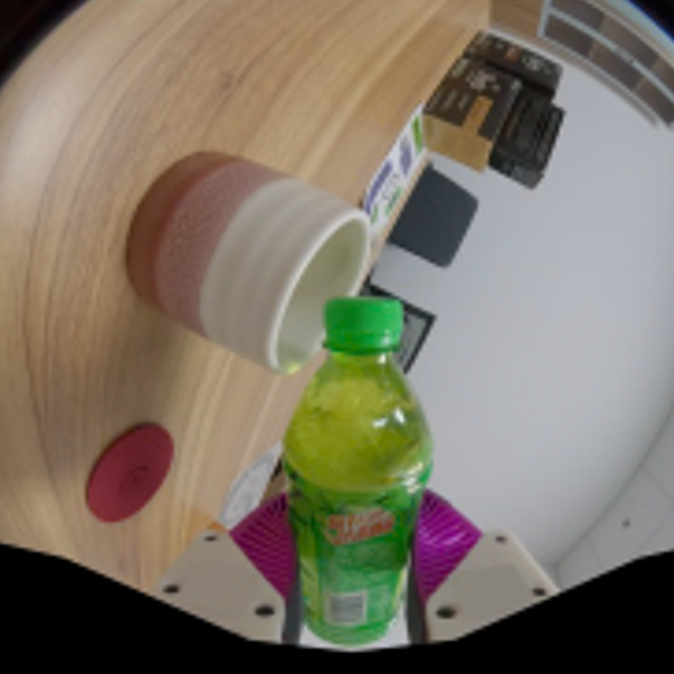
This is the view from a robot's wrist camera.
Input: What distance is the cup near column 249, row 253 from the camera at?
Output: roughly 3.7 inches
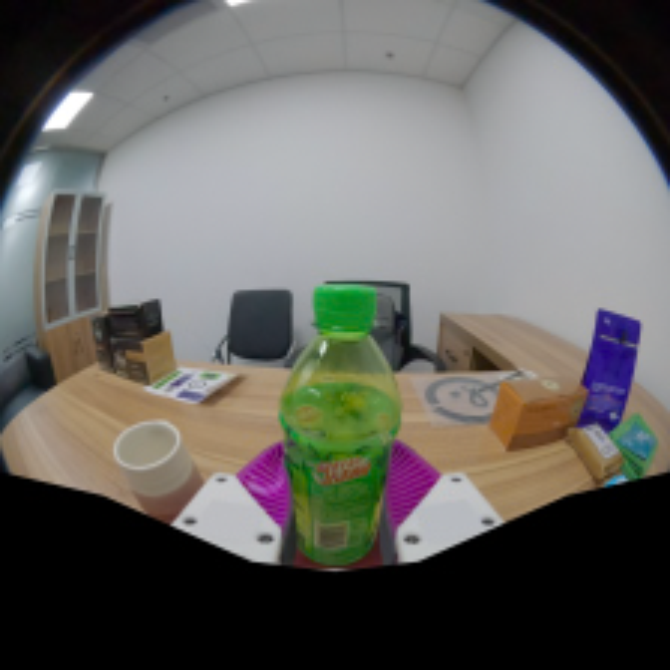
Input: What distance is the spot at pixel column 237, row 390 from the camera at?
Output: roughly 17.6 inches
